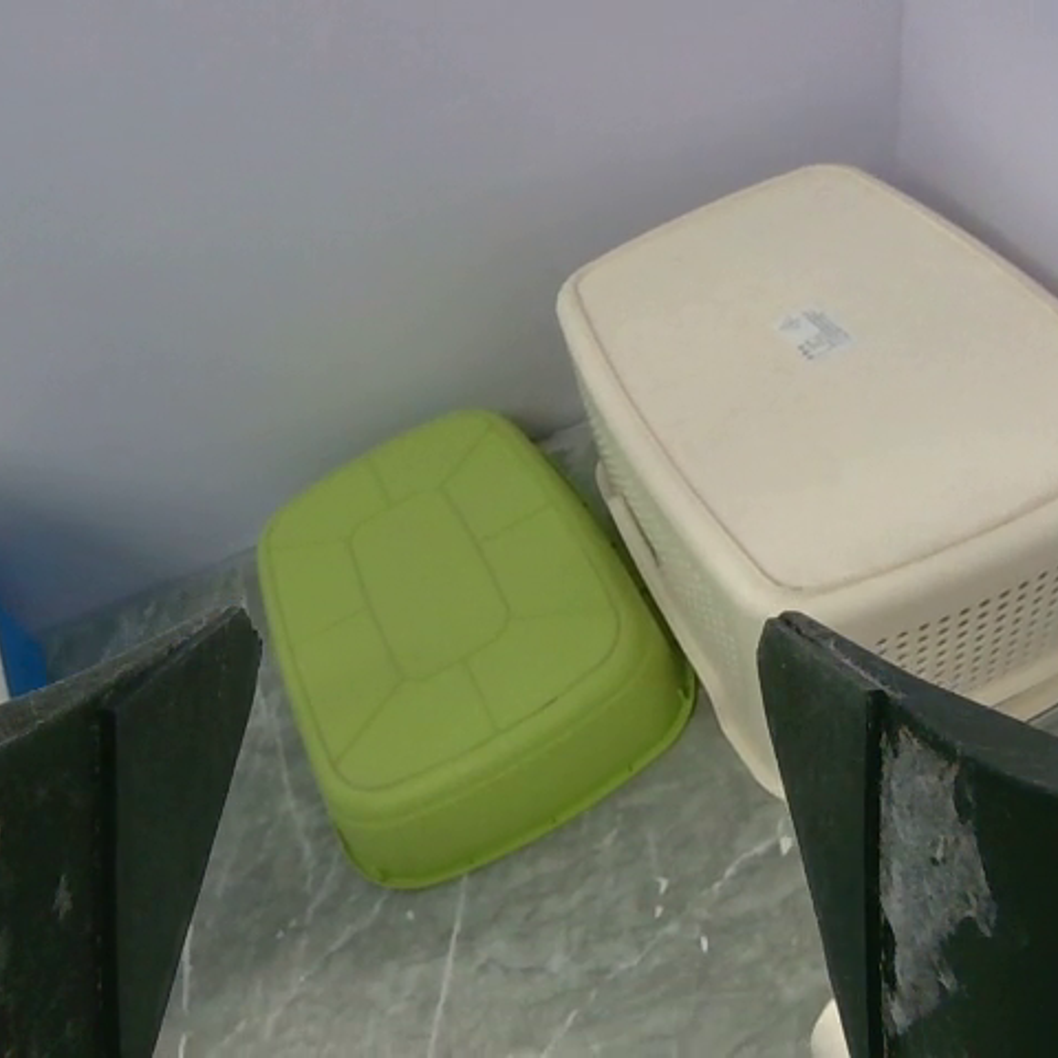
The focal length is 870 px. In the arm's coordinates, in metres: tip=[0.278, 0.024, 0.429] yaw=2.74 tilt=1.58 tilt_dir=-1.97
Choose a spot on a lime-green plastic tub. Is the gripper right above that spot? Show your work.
Lime-green plastic tub: pixel (457, 640)
Where the gripper would land: (716, 952)
Offset right in the image ≈ -0.160 m
Offset up in the image ≈ 0.230 m
Image right, in the arm's axes = (cos(yaw), sin(yaw)) = (cos(2.74), sin(2.74)) = (-0.920, 0.391)
Image up, in the arm's axes = (-sin(yaw), cos(yaw)) = (-0.391, -0.920)
Move = offset right · image right + offset up · image up = -0.160 · (-0.920, 0.391) + 0.230 · (-0.391, -0.920) = (0.057, -0.274) m
Target = tip + move = (0.278, 0.024) + (0.057, -0.274) = (0.335, -0.250) m
Distance to move = √(0.057² + (-0.274)²) = 0.280 m
Lined up (within 0.02 m)? 0.280 ≥ 0.02, so no
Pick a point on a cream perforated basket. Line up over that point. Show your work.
Cream perforated basket: pixel (876, 422)
Where the gripper would land: (716, 952)
Offset right in the image ≈ 0.115 m
Offset up in the image ≈ 0.246 m
Image right, in the arm's axes = (cos(yaw), sin(yaw)) = (cos(2.74), sin(2.74)) = (-0.920, 0.391)
Image up, in the arm's axes = (-sin(yaw), cos(yaw)) = (-0.391, -0.920)
Move = offset right · image right + offset up · image up = 0.115 · (-0.920, 0.391) + 0.246 · (-0.391, -0.920) = (-0.202, -0.181) m
Target = tip + move = (0.278, 0.024) + (-0.202, -0.181) = (0.076, -0.157) m
Distance to move = √((-0.202)² + (-0.181)²) = 0.271 m
Lined up already (within 0.02 m)? 0.271 ≥ 0.02, so no
